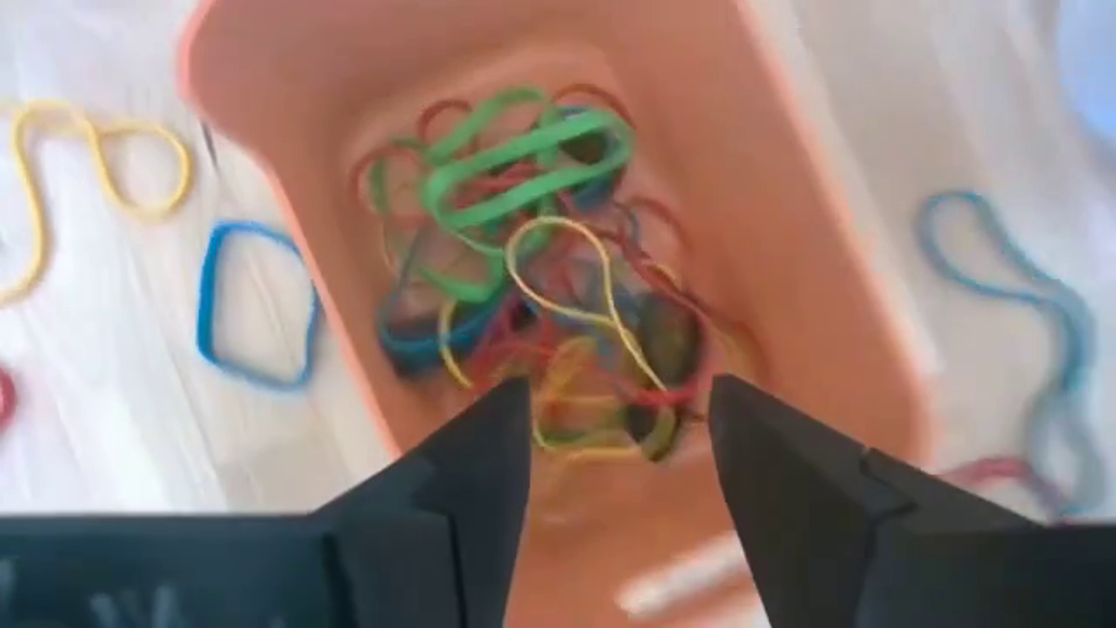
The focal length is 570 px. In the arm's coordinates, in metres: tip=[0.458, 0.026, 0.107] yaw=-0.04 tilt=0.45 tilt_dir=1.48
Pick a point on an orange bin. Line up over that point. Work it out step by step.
Orange bin: pixel (311, 75)
Spot straight below the gripper: (578, 388)
Offset right in the picture ≈ -0.087 m
Offset up in the picture ≈ 0.101 m
Picture right, in the arm's axes = (cos(yaw), sin(yaw)) = (cos(-0.04), sin(-0.04)) = (0.999, -0.040)
Picture up, in the arm's axes = (-sin(yaw), cos(yaw)) = (0.040, 0.999)
Move = offset right × picture right + offset up × picture up = -0.087 × (0.999, -0.040) + 0.101 × (0.040, 0.999) = (-0.083, 0.104) m
Goal = tip + move = (0.458, 0.026) + (-0.083, 0.104) = (0.375, 0.130) m
Distance to move = √((-0.083)² + 0.104²) = 0.133 m
Lined up before moving (within 0.02 m)? 0.133 ≥ 0.02, so no
